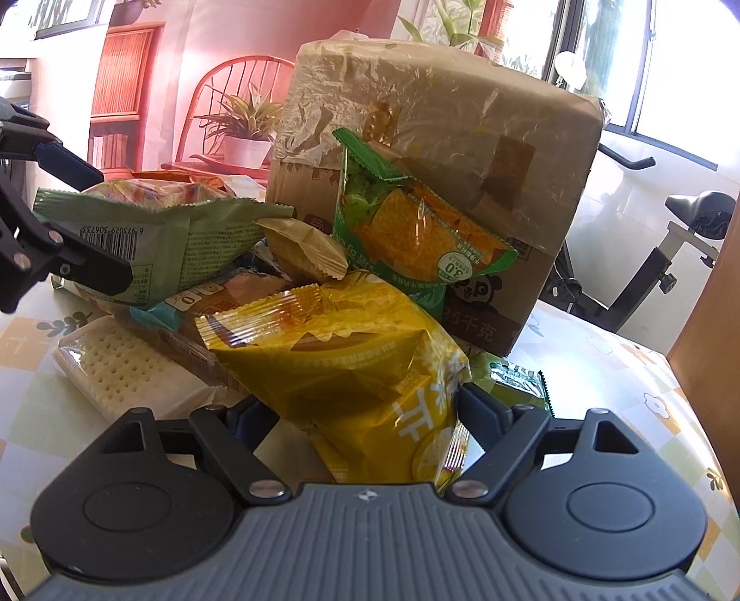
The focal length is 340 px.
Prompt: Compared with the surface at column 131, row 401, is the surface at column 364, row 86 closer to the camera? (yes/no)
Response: no

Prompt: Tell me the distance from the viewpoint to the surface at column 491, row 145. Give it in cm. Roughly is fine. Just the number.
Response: 23

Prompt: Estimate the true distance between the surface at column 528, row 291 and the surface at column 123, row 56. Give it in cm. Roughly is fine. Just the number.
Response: 113

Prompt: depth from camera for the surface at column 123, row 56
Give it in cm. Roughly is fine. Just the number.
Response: 60

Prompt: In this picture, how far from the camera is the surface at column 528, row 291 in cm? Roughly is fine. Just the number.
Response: 26

